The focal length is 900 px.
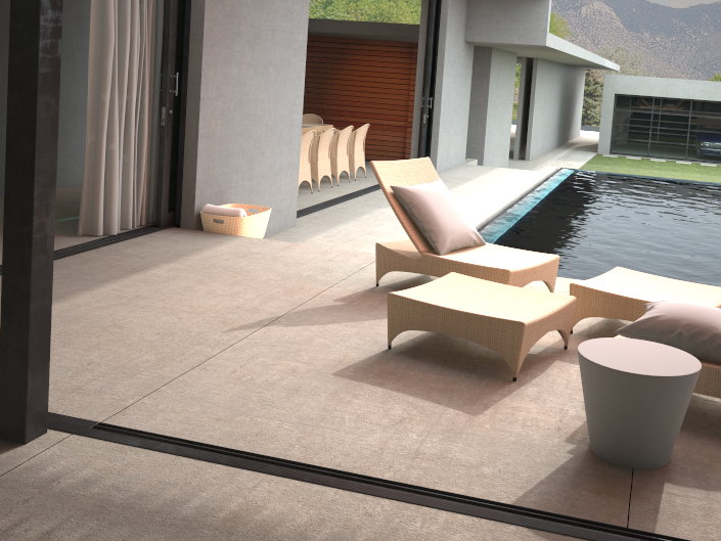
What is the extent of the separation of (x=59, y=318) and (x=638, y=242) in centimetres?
698

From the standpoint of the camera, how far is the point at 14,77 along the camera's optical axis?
10.3 feet

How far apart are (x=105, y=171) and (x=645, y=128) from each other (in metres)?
26.5

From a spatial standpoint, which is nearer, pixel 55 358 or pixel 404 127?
pixel 55 358

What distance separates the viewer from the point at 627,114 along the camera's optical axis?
99.9ft

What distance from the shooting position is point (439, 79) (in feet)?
49.1

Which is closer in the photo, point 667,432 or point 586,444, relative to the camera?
point 667,432

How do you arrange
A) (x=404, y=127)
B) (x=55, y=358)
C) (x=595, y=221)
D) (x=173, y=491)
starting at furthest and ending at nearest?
(x=404, y=127) → (x=595, y=221) → (x=55, y=358) → (x=173, y=491)

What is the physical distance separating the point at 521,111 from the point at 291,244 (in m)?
19.6

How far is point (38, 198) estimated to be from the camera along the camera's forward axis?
127 inches

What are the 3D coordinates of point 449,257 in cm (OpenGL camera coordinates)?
(57, 9, -578)

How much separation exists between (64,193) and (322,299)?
4.25 metres

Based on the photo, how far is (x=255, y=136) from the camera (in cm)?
844

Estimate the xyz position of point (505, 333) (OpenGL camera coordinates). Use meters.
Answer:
(0.70, -0.30, -4.38)

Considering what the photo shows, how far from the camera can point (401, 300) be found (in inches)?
185

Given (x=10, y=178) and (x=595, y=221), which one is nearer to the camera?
(x=10, y=178)

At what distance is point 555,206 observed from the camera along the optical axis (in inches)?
494

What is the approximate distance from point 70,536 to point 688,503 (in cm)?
205

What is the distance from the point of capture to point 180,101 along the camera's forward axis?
7.52m

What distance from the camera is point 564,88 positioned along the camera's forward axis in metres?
32.2

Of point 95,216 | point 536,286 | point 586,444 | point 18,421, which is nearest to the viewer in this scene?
point 18,421

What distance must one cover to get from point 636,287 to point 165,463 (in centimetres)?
309

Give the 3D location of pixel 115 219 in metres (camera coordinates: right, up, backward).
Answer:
(-1.88, 0.40, -7.06)
